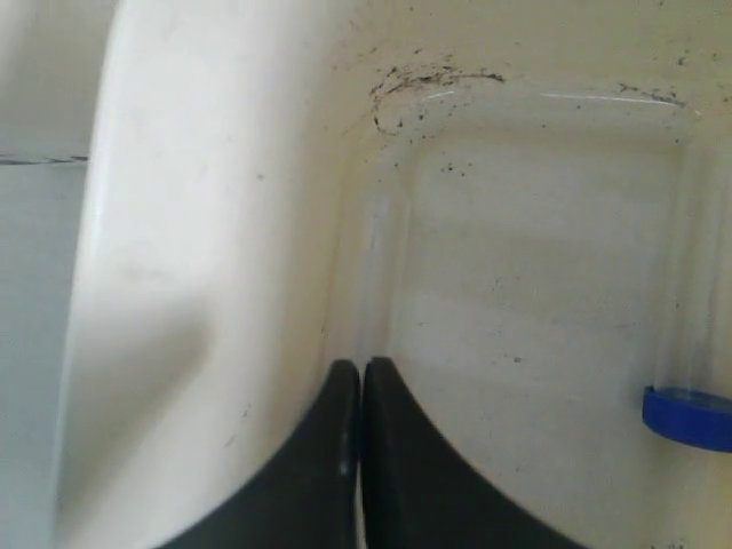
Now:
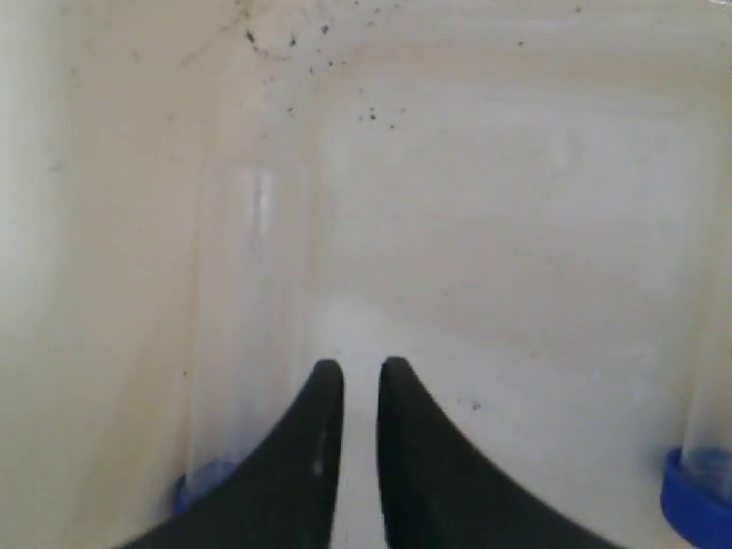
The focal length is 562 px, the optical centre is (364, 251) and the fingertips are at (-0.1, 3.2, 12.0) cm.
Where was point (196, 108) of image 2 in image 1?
[341, 162]
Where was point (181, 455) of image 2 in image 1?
[317, 381]
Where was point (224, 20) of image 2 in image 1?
[364, 111]
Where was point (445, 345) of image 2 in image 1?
[494, 319]
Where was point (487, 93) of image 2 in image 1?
[524, 155]
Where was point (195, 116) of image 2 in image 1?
[340, 166]
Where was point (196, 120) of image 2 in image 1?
[340, 169]
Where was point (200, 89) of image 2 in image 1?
[345, 151]
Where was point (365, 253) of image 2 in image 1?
[442, 256]
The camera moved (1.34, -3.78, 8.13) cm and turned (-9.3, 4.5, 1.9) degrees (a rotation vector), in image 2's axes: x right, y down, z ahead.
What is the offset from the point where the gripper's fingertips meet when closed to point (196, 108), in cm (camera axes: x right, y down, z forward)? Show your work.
Same point in image 1: (341, 162)
Lens distortion: small
With the camera's turn undone = (341, 162) rotated by (9.3, -4.5, -1.9) degrees = (290, 66)
Shift in x = 290 - 196 = 94 px
Pixels from centre = 290 - 364 = -74 px
Depth = (focal length * move right - pixels from centre * move ahead) / shift = (562 * 1.34 - (-74) * 8.13) / 94 = (753.08 - (-601.62)) / 94 = 1354.7 / 94 = 14.4 cm
Right of the camera = (x - centre x) * depth / focal length = (196 - 364) * 14.4 / 562 = -4.3 cm
Down from the camera = (y - centre y) * depth / focal length = (108 - 251) * 14.4 / 562 = -3.7 cm
Offset = (right, down, depth) - fingertips = (-4.3, -3.7, 14.4) - (-0.1, 3.2, 12.0) = (-4.2, -6.9, 2.4) cm
Between the fingers? no
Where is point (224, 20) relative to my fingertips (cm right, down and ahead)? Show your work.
Same point in image 1: (364, 111)
Lens distortion: small
With the camera's turn undone = (364, 111) rotated by (9.3, -4.5, -1.9) degrees = (312, 9)
Shift in x = 312 - 224 = 88 px
Pixels from centre = 312 - 364 = -52 px
Depth = (focal length * move right - pixels from centre * move ahead) / shift = (562 * 1.34 - (-52) * 8.13) / 88 = (753.08 - (-422.76)) / 88 = 1175.84 / 88 = 13.4 cm
Right of the camera = (x - centre x) * depth / focal length = (224 - 364) * 13.4 / 562 = -3.3 cm
Down from the camera = (y - centre y) * depth / focal length = (20 - 251) * 13.4 / 562 = -5.5 cm
Offset = (right, down, depth) - fingertips = (-3.3, -5.5, 13.4) - (-0.1, 3.2, 12.0) = (-3.2, -8.7, 1.4) cm
Between the fingers? no
